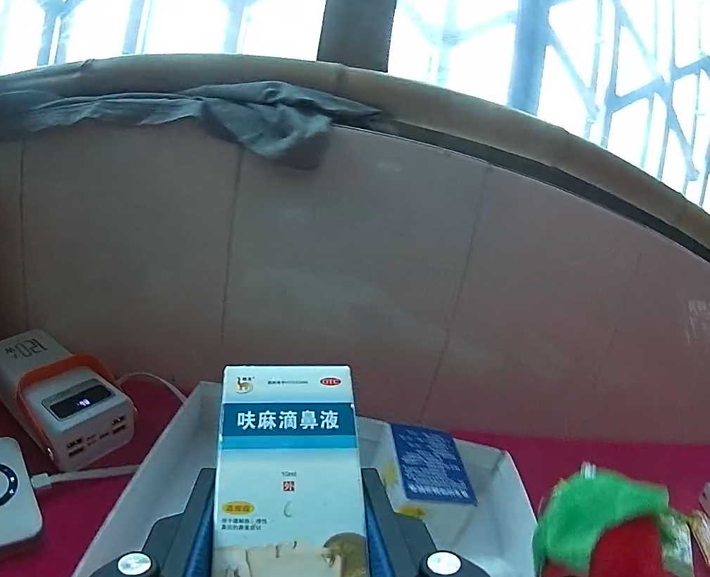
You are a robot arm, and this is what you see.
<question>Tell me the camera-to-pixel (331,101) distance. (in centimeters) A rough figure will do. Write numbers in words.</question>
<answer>thirty-two centimetres</answer>
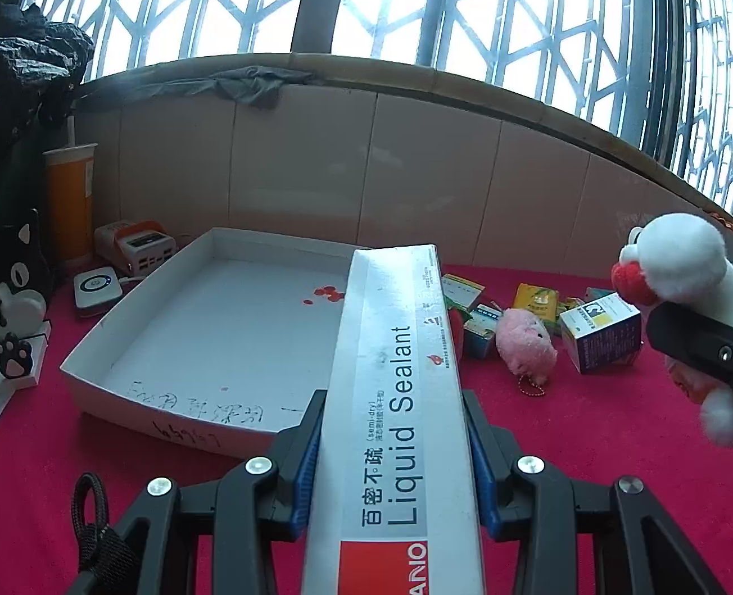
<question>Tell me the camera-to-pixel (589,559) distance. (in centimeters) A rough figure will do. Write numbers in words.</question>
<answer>thirteen centimetres</answer>
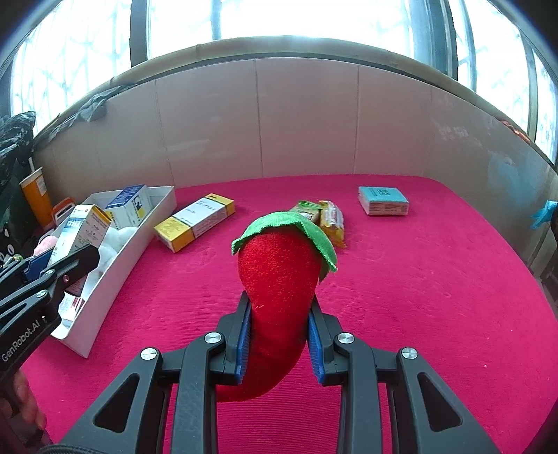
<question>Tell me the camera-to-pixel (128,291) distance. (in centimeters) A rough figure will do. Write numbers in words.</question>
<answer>twenty-one centimetres</answer>
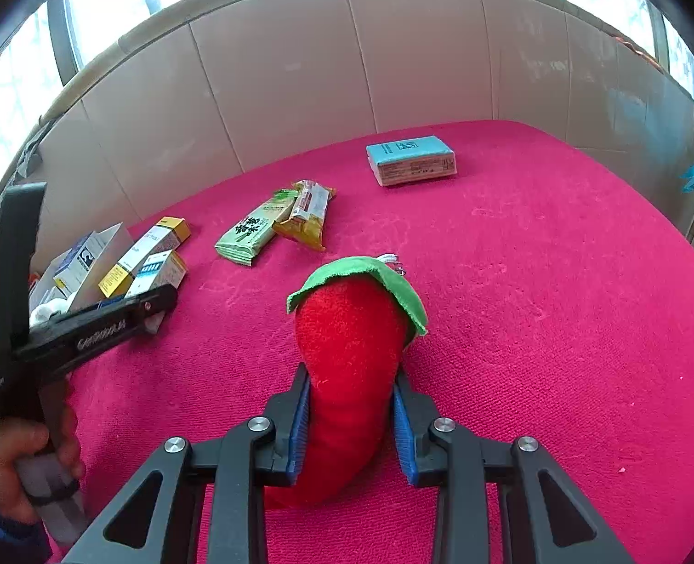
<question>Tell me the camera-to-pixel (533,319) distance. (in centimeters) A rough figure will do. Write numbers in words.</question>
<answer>thirteen centimetres</answer>
